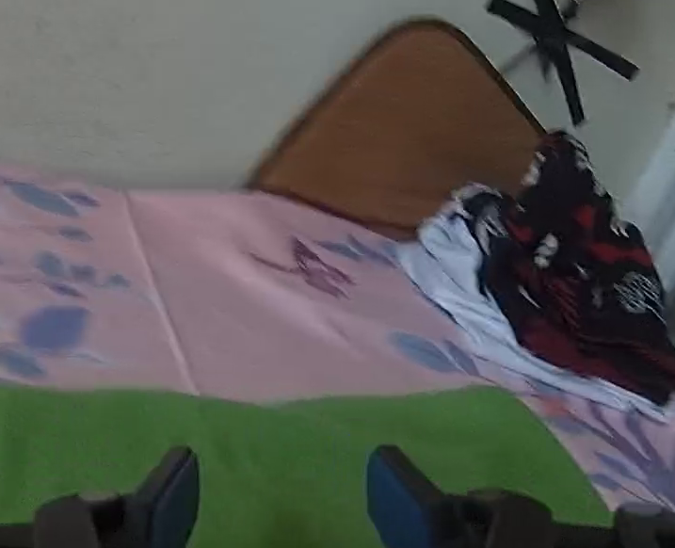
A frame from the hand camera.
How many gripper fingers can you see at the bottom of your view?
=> I can see two gripper fingers.
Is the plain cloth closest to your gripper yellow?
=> No, it's green.
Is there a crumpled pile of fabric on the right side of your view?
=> Yes, a crumpled pile of fabric lies on the right.
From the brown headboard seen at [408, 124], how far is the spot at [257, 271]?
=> 212 millimeters.
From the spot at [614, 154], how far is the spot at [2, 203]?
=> 644 millimeters.
